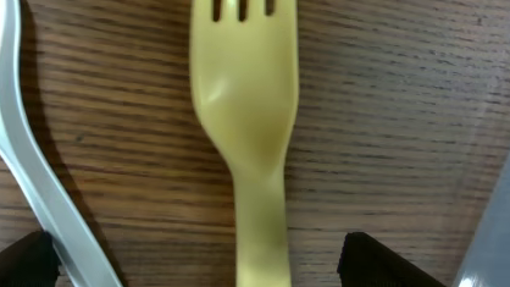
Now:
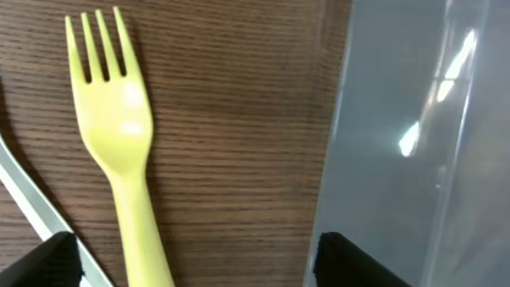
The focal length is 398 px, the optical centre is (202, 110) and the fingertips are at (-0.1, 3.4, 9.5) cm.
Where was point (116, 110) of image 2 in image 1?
[250, 69]
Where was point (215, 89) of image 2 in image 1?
[382, 46]
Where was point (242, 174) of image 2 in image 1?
[393, 167]
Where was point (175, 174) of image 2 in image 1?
[309, 163]
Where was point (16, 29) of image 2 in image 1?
out of view
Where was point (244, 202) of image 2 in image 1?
[388, 204]
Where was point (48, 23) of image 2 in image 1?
out of view
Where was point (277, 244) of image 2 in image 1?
[415, 258]
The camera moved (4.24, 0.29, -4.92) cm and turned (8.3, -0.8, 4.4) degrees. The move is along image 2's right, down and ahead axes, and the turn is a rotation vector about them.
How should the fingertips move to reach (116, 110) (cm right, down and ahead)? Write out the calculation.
In image 1: (250, 69)
Lens distortion: small
Without the rotation = (250, 69) rotated by (-8.3, 0.8, -4.4) degrees = (254, 123)
Disparity in x = 254 − 116 = 138 px
Pixels from centre = 254 − 202 = 52 px
Depth = (focal length × move right − pixels from centre × move ahead) ÷ disparity = (398 × 4.24 − 52 × (-4.92)) ÷ 138 = (1687.52 − (-255.84)) ÷ 138 = 1943.36 ÷ 138 = 14.1 cm
Right of the camera = (x − centre x) × depth ÷ focal length = (116 − 202) × 14.1 ÷ 398 = -3.0 cm
Down from the camera = (y − centre y) × depth ÷ focal length = (110 − 110) × 14.1 ÷ 398 = 0.0 cm
Offset = (right, down, depth) − fingertips = (-3.0, 0.0, 14.1) − (-0.1, 3.4, 9.5) = (-2.9, -3.4, 4.6) cm
If I closed now, would that point be between the fingertips? no
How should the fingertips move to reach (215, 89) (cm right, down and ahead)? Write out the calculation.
In image 1: (382, 46)
Lens distortion: small
Without the rotation = (382, 46) rotated by (-8.3, 0.8, -4.4) degrees = (383, 90)
Disparity in x = 383 − 215 = 168 px
Pixels from centre = 383 − 202 = 181 px
Depth = (focal length × move right − pixels from centre × move ahead) ÷ disparity = (398 × 4.24 − 181 × (-4.92)) ÷ 168 = (1687.52 − (-890.52)) ÷ 168 = 2578.04 ÷ 168 = 15.3 cm
Right of the camera = (x − centre x) × depth ÷ focal length = (215 − 202) × 15.3 ÷ 398 = 0.5 cm
Down from the camera = (y − centre y) × depth ÷ focal length = (89 − 110) × 15.3 ÷ 398 = -0.8 cm
Offset = (right, down, depth) − fingertips = (0.5, -0.8, 15.3) − (-0.1, 3.4, 9.5) = (0.6, -4.2, 5.8) cm
If I closed now, would that point be between the fingertips? no
